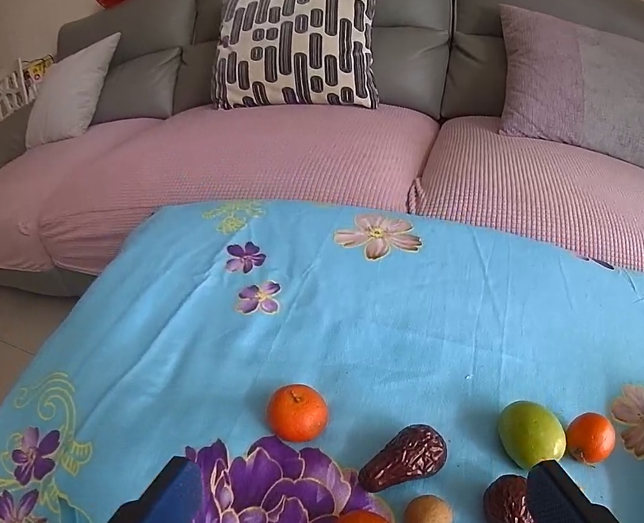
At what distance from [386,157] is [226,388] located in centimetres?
47.5

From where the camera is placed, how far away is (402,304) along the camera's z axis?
32.7cm

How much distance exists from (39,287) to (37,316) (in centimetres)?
14.9

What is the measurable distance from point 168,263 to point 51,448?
0.222 meters

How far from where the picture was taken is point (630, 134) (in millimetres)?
588

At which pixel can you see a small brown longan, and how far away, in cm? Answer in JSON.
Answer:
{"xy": [427, 515], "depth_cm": 17.0}

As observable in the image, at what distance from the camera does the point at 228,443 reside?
0.232 metres

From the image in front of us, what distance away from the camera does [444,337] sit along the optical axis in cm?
29.6

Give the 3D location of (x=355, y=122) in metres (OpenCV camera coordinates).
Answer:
(0.061, -0.281, 0.744)

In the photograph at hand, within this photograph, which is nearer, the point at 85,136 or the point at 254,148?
the point at 254,148

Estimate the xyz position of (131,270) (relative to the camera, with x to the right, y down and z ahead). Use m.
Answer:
(-0.207, 0.001, 0.390)

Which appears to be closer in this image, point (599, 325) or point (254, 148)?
point (599, 325)

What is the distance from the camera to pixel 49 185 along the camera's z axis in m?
0.789

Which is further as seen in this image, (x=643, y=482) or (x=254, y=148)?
(x=254, y=148)

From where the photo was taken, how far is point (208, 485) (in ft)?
0.676

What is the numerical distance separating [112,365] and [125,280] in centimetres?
11.5

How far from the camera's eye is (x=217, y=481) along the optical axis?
209mm

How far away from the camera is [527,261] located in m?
0.367
